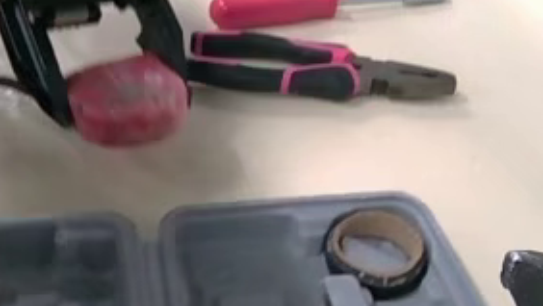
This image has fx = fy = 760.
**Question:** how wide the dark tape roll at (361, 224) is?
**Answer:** 1.7 inches.

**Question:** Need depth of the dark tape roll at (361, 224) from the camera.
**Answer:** 12.7 inches.

